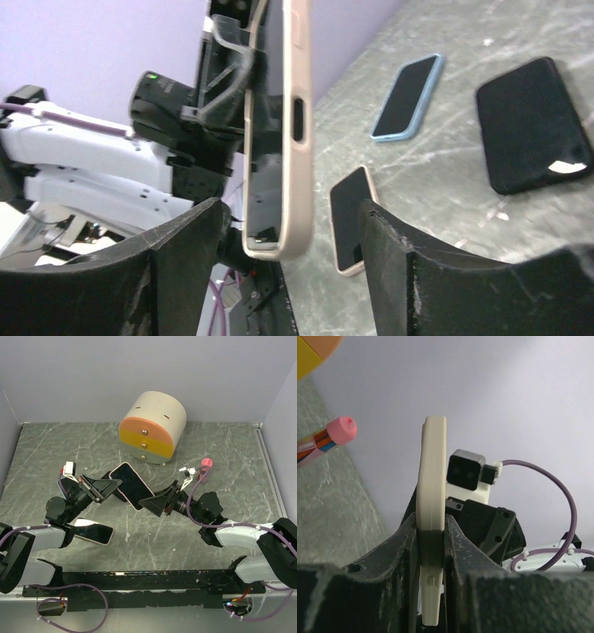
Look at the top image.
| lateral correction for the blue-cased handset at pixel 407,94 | right |
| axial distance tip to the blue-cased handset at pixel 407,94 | 28.9 cm |
